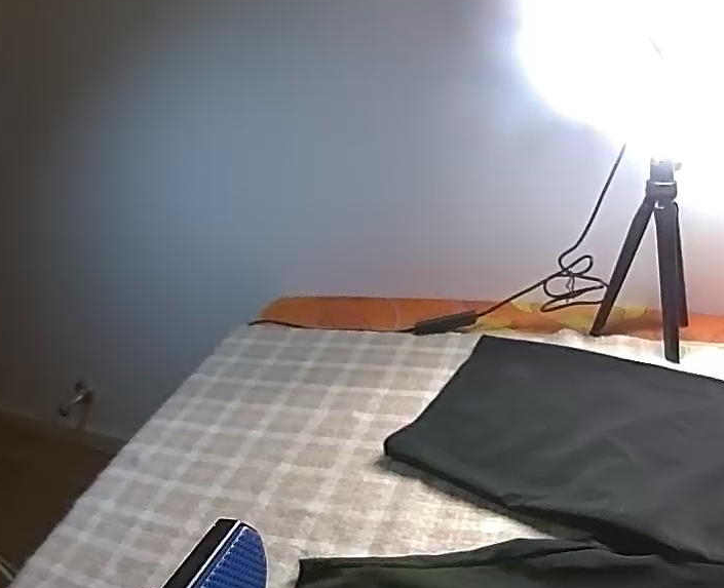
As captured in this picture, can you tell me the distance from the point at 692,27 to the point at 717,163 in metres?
0.151

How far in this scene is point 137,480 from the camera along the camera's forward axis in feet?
1.662

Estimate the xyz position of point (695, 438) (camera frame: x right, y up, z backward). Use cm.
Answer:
(26.1, -11.5, -44.1)

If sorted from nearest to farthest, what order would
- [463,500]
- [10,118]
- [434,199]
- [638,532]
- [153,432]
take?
[638,532], [463,500], [153,432], [434,199], [10,118]

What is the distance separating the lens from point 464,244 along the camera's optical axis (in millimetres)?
712

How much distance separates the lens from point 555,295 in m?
0.679

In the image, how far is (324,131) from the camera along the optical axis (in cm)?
72.1

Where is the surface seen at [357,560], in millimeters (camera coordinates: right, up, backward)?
(-9, -170, -382)

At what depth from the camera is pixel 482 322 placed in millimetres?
685

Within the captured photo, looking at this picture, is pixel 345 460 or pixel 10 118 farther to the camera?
pixel 10 118

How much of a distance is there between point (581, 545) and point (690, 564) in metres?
0.071

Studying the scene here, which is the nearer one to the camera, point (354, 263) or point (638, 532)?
point (638, 532)

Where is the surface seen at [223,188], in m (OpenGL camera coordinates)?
(-0.185, 0.137, -0.807)

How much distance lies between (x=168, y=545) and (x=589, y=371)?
398mm

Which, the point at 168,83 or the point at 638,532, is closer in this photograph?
the point at 638,532

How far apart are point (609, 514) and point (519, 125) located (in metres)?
0.413

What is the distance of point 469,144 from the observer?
661 millimetres

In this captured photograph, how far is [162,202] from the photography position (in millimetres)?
857

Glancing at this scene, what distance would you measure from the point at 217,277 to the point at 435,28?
1.474 feet

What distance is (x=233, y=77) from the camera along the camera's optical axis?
0.736 metres

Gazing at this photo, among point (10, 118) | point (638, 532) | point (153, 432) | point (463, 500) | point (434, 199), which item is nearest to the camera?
point (638, 532)

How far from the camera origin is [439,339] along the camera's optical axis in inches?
26.15

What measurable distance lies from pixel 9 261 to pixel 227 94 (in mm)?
616
